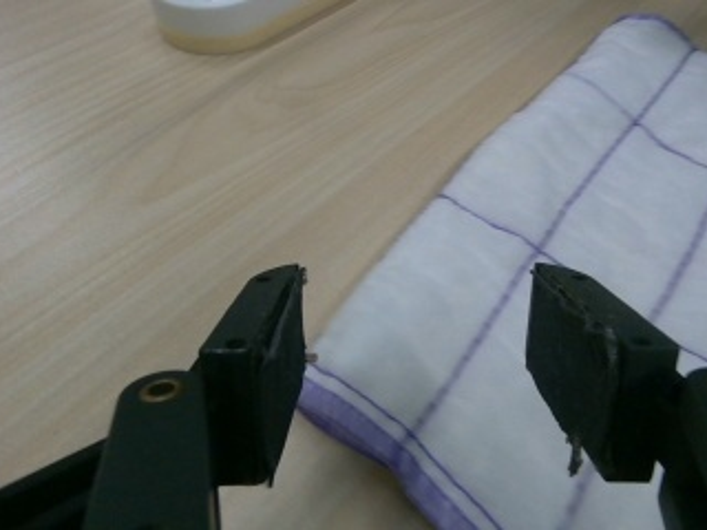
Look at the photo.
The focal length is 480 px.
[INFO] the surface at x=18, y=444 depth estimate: 14.1 cm.
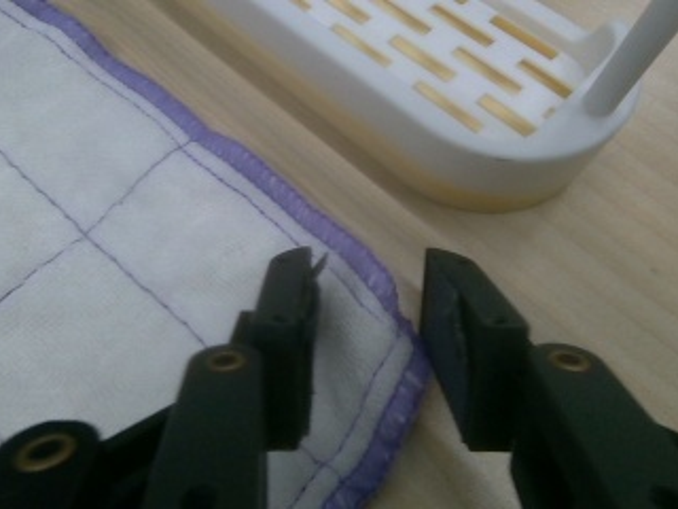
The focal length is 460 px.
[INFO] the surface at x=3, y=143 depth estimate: 13.4 cm.
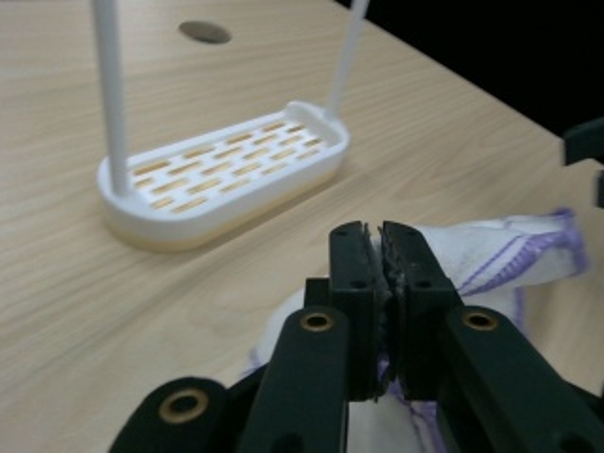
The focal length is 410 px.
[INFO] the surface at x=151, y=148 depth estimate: 27.2 cm.
